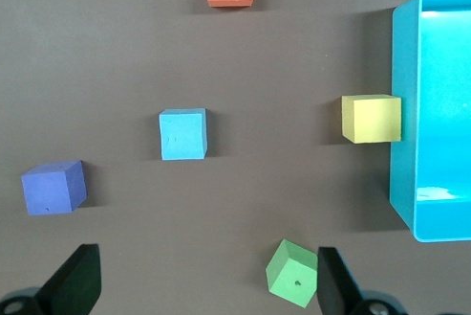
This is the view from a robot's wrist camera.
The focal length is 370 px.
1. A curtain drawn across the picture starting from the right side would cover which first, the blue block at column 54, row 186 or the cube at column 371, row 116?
The cube.
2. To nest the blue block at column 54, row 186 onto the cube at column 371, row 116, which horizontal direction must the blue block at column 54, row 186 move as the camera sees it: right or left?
Right.
